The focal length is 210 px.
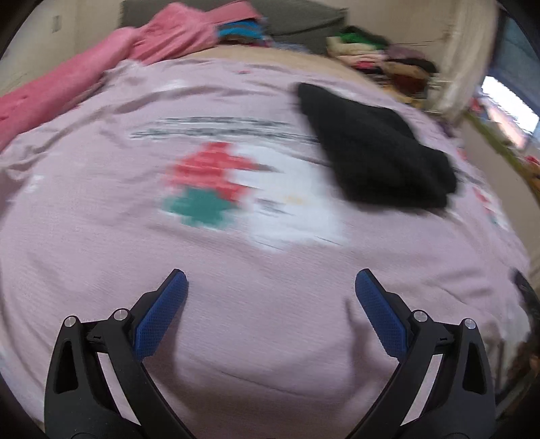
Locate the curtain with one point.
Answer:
(465, 54)

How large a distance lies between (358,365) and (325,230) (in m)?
0.101

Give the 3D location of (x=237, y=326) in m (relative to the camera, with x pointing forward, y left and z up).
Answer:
(0.098, 0.017, -0.059)

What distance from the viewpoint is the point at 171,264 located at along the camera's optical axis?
115 mm

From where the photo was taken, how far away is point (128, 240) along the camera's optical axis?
119 millimetres

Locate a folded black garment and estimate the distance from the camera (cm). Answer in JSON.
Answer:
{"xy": [378, 152], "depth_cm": 17.0}

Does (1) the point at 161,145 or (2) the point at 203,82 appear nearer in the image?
(1) the point at 161,145

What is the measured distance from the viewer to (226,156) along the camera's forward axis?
0.197 metres

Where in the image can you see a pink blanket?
(67, 84)

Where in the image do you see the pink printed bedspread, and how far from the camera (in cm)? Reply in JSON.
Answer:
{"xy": [236, 256], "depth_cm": 12.6}

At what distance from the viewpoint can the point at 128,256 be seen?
0.111m

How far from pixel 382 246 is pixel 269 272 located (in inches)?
3.83

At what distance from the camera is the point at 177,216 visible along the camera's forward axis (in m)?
0.141

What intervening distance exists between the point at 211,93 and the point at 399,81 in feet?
5.974

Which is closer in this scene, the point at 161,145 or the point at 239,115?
the point at 161,145

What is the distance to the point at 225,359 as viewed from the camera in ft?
0.279

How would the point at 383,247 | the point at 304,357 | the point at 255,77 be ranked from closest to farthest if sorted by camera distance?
1. the point at 304,357
2. the point at 383,247
3. the point at 255,77

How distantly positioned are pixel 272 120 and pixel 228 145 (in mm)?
90

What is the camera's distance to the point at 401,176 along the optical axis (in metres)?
0.163

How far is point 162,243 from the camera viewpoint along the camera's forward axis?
0.405ft

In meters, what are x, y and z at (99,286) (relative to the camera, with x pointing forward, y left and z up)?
(0.091, 0.107, -0.045)
